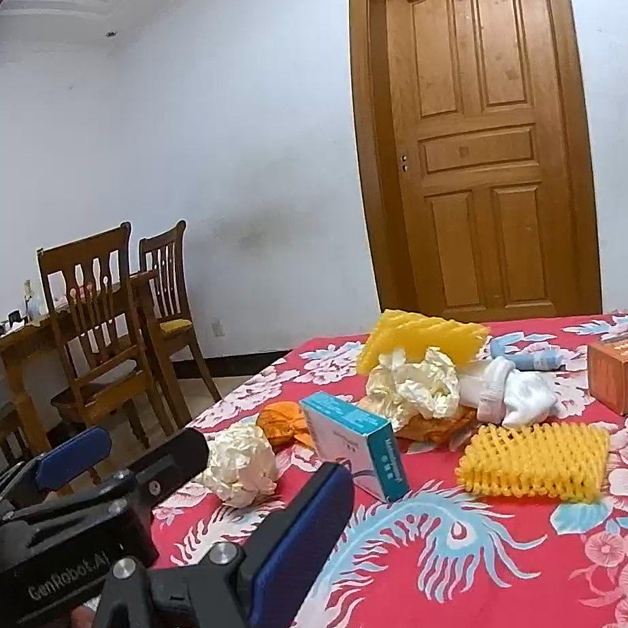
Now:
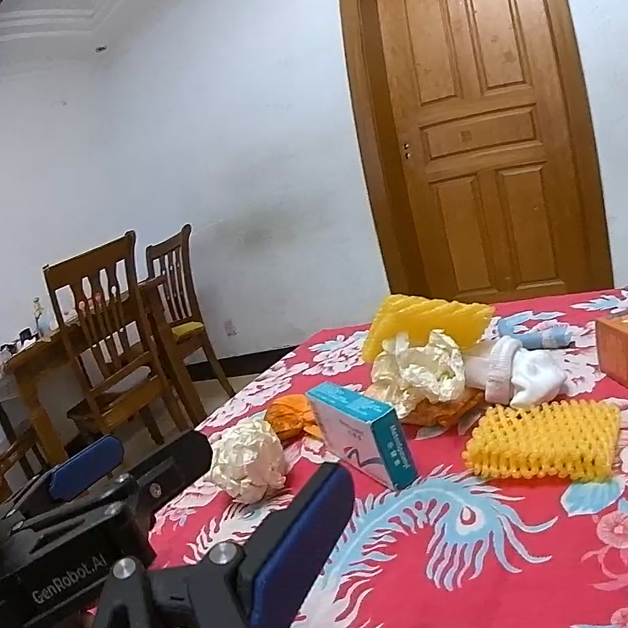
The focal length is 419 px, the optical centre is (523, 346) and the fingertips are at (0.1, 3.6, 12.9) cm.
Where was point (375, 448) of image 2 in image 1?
[369, 460]
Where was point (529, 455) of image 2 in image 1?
[520, 474]
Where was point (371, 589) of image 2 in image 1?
[362, 598]
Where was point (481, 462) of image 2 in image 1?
[473, 479]
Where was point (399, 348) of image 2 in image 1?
[396, 363]
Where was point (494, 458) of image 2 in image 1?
[485, 476]
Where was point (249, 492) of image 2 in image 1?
[240, 497]
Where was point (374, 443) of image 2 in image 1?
[369, 455]
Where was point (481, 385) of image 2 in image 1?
[473, 404]
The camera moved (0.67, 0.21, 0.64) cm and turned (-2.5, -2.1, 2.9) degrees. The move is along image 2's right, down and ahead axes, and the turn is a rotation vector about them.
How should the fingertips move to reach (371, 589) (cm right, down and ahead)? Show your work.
Match in image 1: (362, 598)
Lens distortion: too large to triangulate
Depth by eye ≈ 15.8 cm
Right of the camera ≈ -6.9 cm
Down from the camera ≈ 11.0 cm
From the fingertips = (right, down, depth) - fingertips = (-6.9, 11.0, 15.8) - (0.1, 3.6, 12.9) = (-7.0, 7.4, 2.9) cm
If I closed now, would that point be between the fingertips? no
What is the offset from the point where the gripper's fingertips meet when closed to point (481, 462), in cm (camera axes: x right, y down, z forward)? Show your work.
Match in image 1: (473, 479)
Lens distortion: small
With the camera's turn undone = (473, 479) rotated by (2.5, 2.1, -2.9) degrees = (495, 461)
Parallax in x = 495 - 481 = 14 px
Pixels from centre = 495 - 523 = -28 px
Depth = (focal length * move right - pixels from centre * move ahead) / parallax = (419 * 0.67 - (-28) * 0.64) / 14 = (280.73 - (-17.92)) / 14 = 298.65 / 14 = 21.3 cm
Right of the camera ≈ -2.2 cm
Down from the camera ≈ 6.1 cm
From the fingertips = (right, down, depth) - fingertips = (-2.2, 6.1, 21.3) - (0.1, 3.6, 12.9) = (-2.3, 2.5, 8.4) cm
If I closed now, would that point be between the fingertips? no
